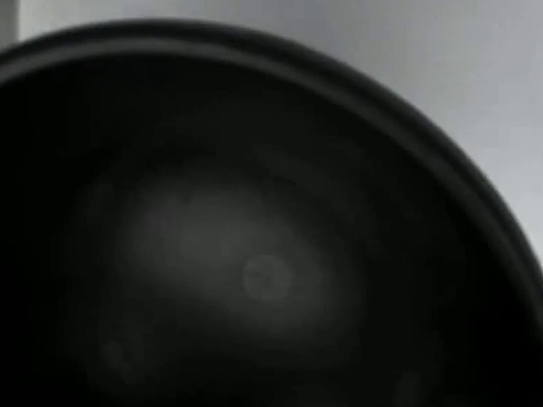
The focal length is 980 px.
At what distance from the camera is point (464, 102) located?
0.268 metres

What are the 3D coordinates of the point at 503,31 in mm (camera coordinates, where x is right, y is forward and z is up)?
(61, 259, 45)

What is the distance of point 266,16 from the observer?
0.265 m

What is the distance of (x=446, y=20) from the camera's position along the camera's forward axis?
0.851 ft

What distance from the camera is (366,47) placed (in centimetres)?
26.5

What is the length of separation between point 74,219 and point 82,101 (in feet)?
0.090

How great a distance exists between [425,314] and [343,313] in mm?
19

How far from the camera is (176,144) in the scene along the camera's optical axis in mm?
181

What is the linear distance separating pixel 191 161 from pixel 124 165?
0.012m

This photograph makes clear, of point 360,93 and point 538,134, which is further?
point 538,134

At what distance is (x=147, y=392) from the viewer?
197 millimetres

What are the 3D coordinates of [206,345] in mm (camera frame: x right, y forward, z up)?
(-13, 197, -29)

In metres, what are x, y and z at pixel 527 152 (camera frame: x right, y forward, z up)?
(0.072, 0.272, 0.014)

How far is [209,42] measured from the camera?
138 millimetres

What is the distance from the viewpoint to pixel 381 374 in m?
0.192

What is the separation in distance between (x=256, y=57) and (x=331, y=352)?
78 mm

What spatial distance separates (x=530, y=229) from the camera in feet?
0.929
